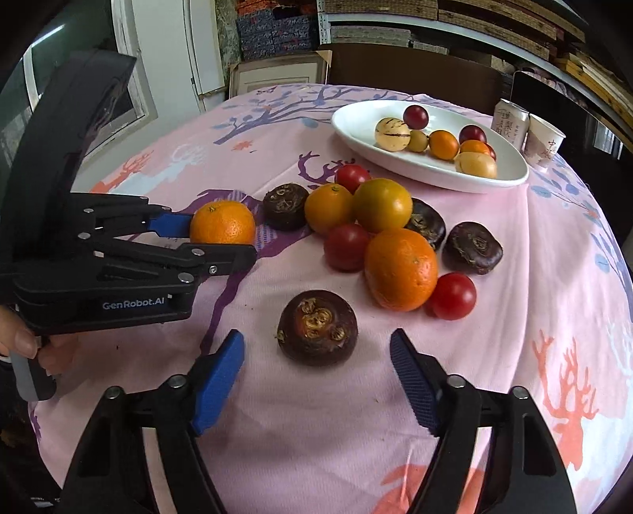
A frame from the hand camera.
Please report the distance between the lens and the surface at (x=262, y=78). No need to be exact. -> 1.03 m
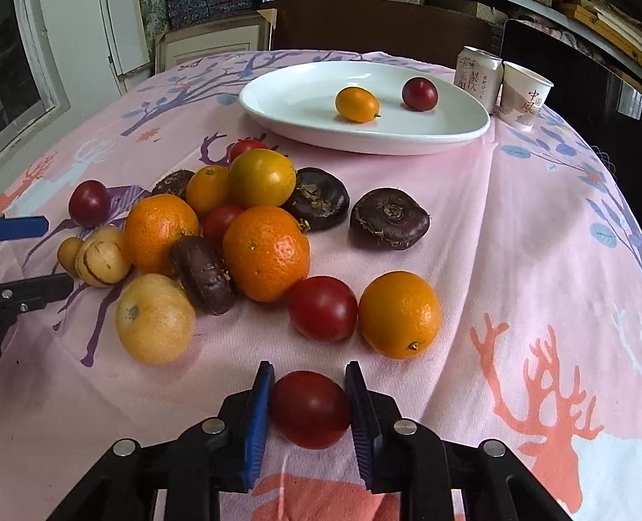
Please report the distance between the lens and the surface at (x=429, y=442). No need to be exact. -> 0.06 m
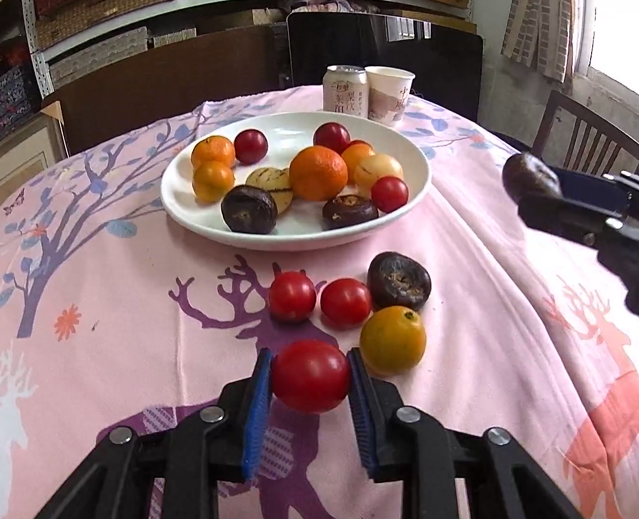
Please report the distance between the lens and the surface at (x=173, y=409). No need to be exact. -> 0.14 m
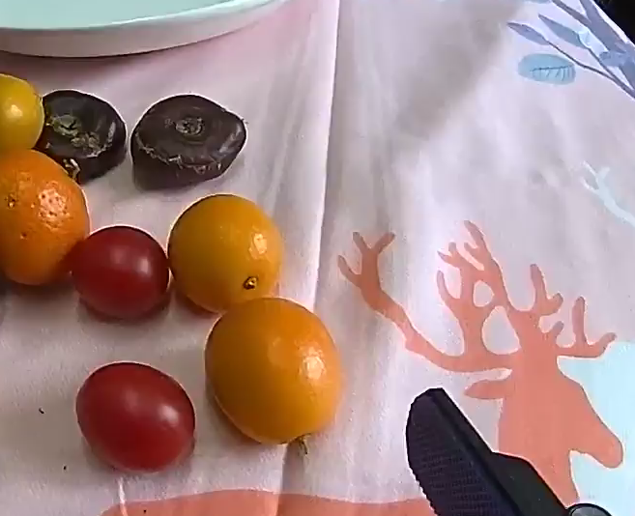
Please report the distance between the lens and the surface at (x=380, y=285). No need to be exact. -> 0.21 m
